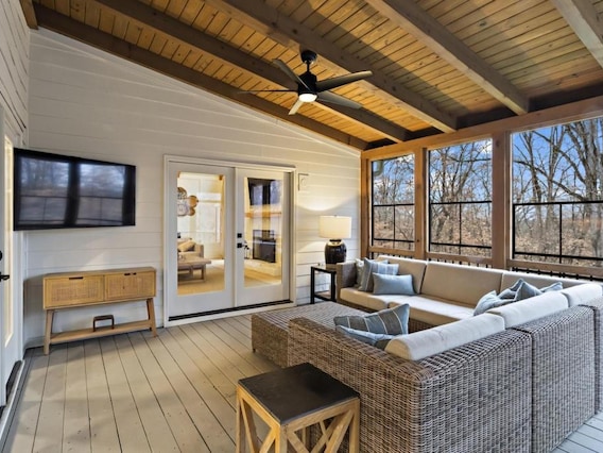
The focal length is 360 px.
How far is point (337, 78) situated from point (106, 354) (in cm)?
345

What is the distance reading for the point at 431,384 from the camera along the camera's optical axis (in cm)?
145

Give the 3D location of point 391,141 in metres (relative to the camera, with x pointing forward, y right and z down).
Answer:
(5.78, 1.45, -1.36)

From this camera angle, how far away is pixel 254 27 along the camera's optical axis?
3.20 m

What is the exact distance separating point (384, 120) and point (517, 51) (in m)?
2.08

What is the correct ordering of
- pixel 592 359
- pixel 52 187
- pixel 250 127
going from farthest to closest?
1. pixel 250 127
2. pixel 52 187
3. pixel 592 359

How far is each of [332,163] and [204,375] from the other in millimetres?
3886

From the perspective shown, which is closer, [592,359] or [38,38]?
[592,359]

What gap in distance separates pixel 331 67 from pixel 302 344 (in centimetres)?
279

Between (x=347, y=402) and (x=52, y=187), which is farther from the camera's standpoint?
(x=52, y=187)

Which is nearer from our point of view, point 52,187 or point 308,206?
point 52,187

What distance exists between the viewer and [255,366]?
3.32 m

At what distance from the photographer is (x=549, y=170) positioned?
386 cm

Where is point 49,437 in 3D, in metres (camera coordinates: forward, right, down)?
(2.28, -1.58, 1.32)

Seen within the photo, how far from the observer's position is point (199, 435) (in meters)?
2.28

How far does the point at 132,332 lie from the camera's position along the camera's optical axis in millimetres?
4249

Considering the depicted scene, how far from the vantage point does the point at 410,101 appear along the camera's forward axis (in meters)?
4.24

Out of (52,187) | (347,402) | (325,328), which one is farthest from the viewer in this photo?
(52,187)

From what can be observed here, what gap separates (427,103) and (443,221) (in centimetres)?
159

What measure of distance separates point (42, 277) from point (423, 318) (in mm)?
3934

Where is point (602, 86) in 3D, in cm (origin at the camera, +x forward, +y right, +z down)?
(343, 291, -135)

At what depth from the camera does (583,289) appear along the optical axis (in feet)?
8.83

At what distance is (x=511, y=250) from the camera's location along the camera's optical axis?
4.15 metres
